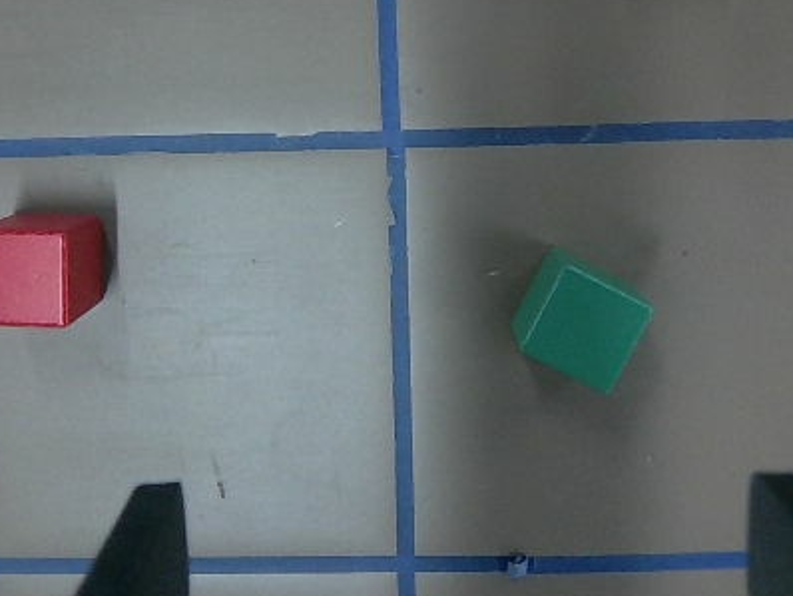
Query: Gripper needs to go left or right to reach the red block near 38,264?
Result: It's left for the red block near 38,264.
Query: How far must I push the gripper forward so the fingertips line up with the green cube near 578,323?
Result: I'd say 28.6 cm.
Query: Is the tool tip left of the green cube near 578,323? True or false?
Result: true
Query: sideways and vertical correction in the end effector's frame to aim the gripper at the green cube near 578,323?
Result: Move 7.8 cm to the right and 5.1 cm down.
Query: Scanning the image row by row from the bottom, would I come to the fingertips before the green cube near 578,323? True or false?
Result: True.
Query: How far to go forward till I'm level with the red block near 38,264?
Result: Still 29.4 cm.
